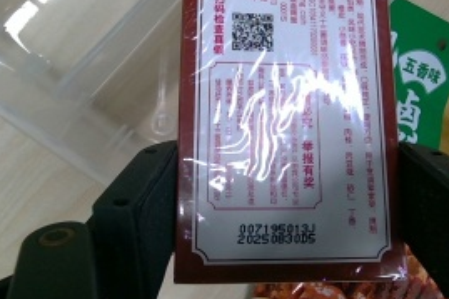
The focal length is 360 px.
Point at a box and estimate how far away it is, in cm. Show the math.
Pixel: (286, 117)
Endpoints: (179, 125), (394, 125)
Apparent size = 394 - 179 = 215 px
Physical size ≈ 5.3 cm
Depth = focal length × physical size / apparent size = 360 × 5.3 / 215 = 8.9 cm
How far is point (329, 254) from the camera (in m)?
0.082
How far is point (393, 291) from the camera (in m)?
0.243
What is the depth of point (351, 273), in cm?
8.3
